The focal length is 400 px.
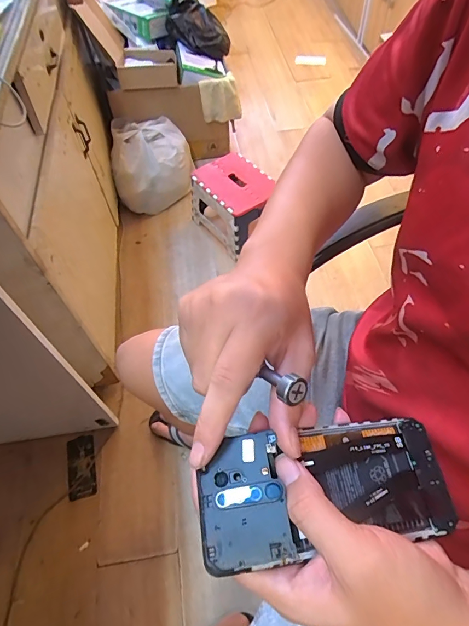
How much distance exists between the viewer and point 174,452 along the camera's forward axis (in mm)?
1043

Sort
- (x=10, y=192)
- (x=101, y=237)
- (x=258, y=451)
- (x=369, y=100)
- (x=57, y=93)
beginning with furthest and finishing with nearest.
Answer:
(x=10, y=192)
(x=101, y=237)
(x=57, y=93)
(x=369, y=100)
(x=258, y=451)

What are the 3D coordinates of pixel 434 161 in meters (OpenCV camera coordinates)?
(0.138, -0.104, 0.272)

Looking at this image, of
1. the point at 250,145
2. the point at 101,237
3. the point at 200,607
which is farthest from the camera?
the point at 250,145

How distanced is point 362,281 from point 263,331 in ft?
3.867

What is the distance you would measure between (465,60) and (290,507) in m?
0.289

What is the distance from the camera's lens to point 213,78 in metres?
1.470

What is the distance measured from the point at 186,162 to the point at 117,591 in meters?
1.359

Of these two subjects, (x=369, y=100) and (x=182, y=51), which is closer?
(x=369, y=100)

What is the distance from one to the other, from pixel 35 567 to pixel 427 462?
3.315ft

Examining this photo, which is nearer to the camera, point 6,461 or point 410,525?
point 410,525

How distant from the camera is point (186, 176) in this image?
1541 mm

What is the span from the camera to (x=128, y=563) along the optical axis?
0.915 meters

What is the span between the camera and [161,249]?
1455 mm

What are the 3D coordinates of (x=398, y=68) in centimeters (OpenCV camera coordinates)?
(13.1, -19.5, 31.7)

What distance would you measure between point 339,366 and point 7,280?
58.1 cm

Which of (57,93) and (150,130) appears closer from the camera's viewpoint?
(57,93)

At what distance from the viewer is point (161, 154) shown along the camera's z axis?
1453 mm

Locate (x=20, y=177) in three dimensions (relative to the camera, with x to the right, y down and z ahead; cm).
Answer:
(-73.6, -46.5, 139.0)

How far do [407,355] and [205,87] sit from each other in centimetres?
145.5

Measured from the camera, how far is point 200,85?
4.850ft

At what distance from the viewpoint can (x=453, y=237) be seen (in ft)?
0.823

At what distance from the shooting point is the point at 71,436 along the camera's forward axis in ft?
3.563
